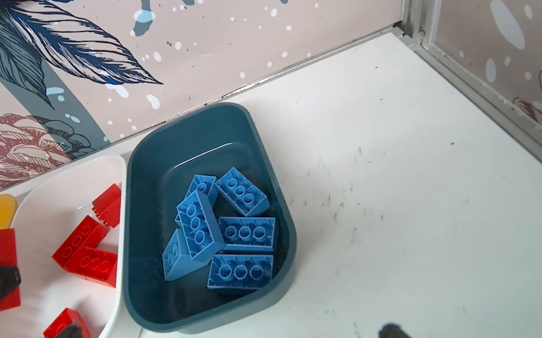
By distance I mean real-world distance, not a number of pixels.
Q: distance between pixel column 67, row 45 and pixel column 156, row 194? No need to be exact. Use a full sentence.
The Euclidean distance from pixel column 67, row 45 to pixel column 156, row 194 measures 26 cm.

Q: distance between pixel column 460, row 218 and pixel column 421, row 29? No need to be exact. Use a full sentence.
The Euclidean distance from pixel column 460, row 218 to pixel column 421, row 29 measures 34 cm.

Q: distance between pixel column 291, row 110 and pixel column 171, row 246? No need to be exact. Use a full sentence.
The Euclidean distance from pixel column 291, row 110 to pixel column 171, row 246 measures 25 cm.

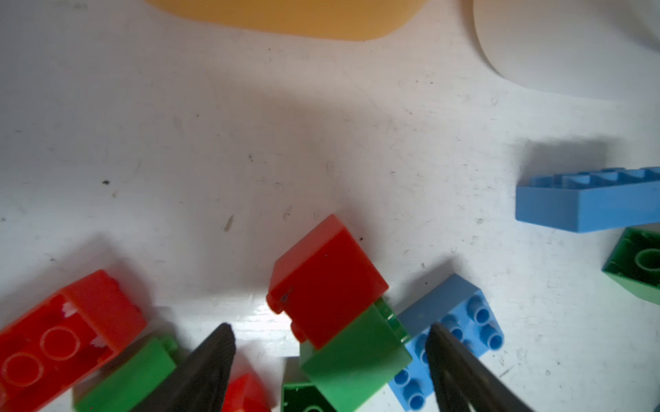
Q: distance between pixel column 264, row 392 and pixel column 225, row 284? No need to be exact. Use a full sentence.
The Euclidean distance from pixel column 264, row 392 to pixel column 225, row 284 measures 6 cm.

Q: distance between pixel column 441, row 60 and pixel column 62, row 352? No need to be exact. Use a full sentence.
The Euclidean distance from pixel column 441, row 60 to pixel column 62, row 352 measures 21 cm.

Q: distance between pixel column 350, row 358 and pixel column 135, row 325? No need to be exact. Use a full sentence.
The Euclidean distance from pixel column 350, row 358 to pixel column 135, row 325 measures 10 cm.

